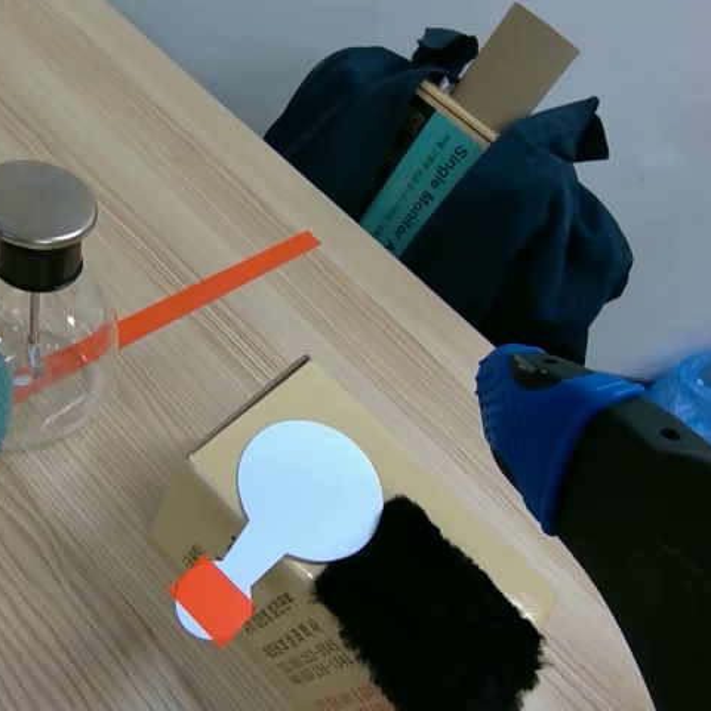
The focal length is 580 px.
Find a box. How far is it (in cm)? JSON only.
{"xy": [445, 132], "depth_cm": 57.9}
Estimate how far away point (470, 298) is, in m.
0.608
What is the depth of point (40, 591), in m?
0.297
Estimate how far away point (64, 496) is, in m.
0.329
